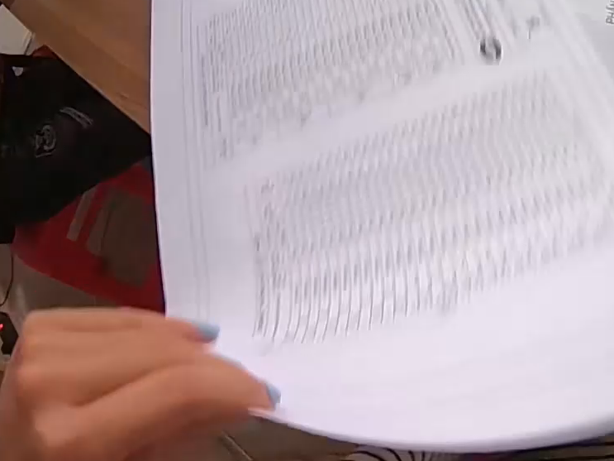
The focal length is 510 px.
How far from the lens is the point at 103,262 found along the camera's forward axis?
1.222 m

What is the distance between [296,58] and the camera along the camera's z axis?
1.082 feet

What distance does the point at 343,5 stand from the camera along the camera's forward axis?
0.324 metres

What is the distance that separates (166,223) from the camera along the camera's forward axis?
342 millimetres

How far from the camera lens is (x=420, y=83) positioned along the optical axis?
0.282 metres

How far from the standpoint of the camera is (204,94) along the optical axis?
0.358m

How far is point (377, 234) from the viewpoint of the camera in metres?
0.262
